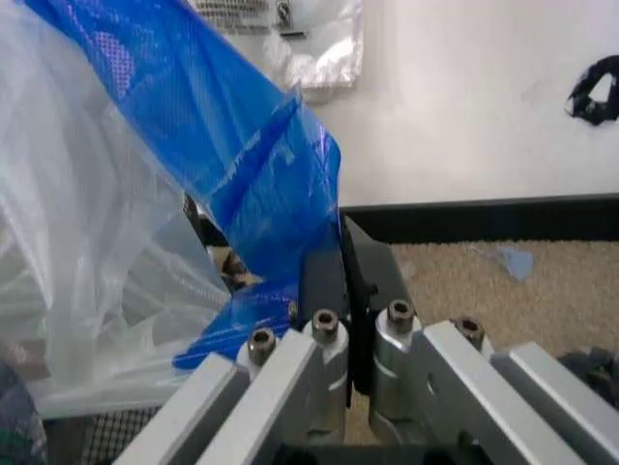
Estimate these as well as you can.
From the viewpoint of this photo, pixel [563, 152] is 394 millimeters away.
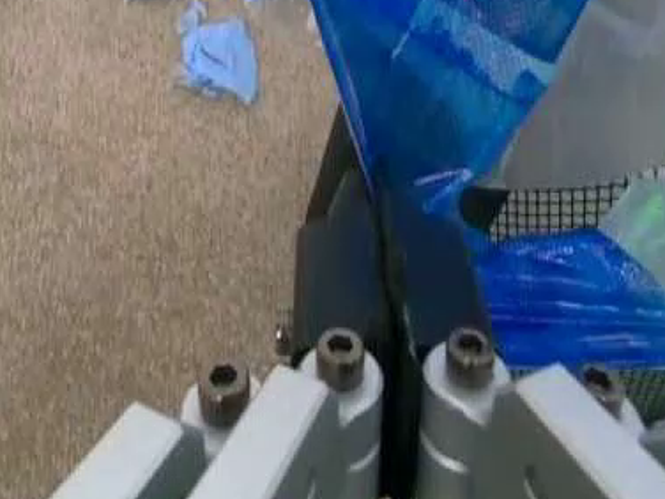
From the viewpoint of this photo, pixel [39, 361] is 299 millimeters away.
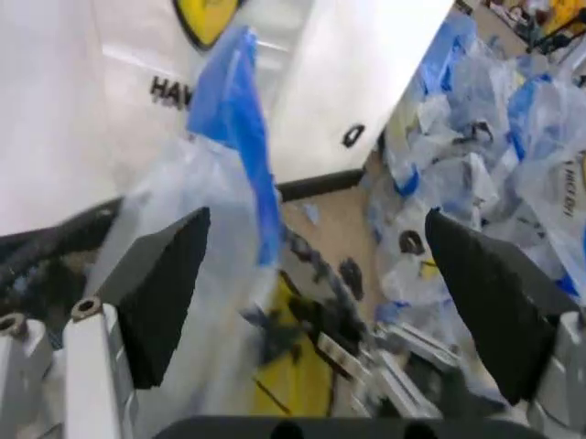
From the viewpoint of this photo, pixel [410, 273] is 649 millimeters away.
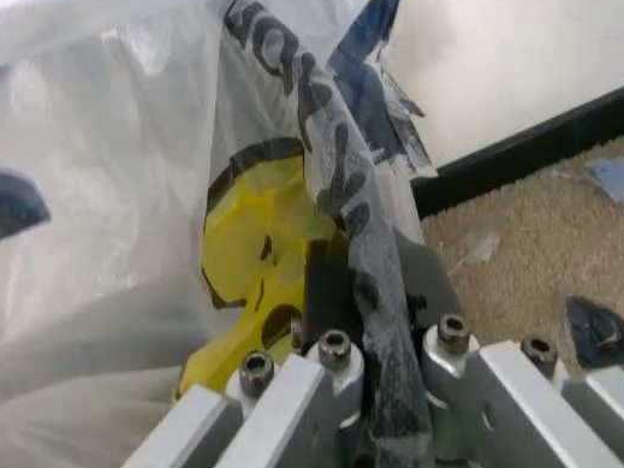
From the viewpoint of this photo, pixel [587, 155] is 446 millimeters away.
